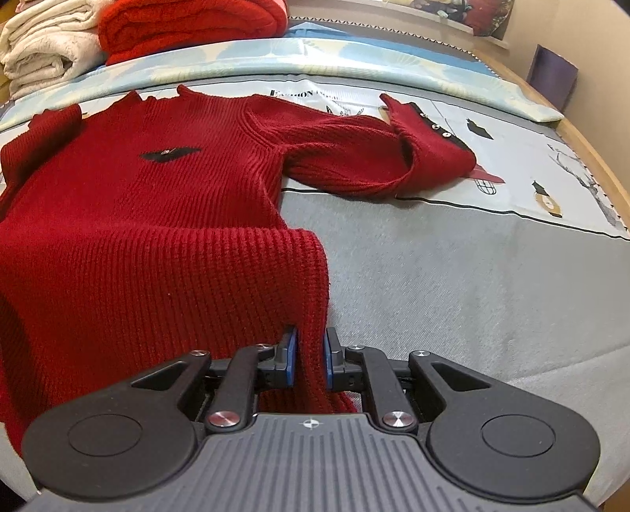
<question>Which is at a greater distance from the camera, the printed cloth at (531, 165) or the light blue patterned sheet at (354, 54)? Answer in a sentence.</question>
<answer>When the printed cloth at (531, 165) and the light blue patterned sheet at (354, 54) are compared by camera distance, the farther is the light blue patterned sheet.</answer>
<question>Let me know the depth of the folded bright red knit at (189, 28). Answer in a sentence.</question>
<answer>The distance between the camera and the folded bright red knit at (189, 28) comes out to 55 centimetres.</answer>
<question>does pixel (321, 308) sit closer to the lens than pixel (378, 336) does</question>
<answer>Yes</answer>
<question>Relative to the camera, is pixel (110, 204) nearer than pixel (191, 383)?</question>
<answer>No</answer>
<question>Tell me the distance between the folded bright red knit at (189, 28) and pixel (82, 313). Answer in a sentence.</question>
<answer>distance from the folded bright red knit at (189, 28) to pixel (82, 313) is roughly 82 centimetres</answer>
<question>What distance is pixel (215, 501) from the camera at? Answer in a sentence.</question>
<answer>Relative to the camera, pixel (215, 501) sits at a depth of 3 centimetres.</answer>
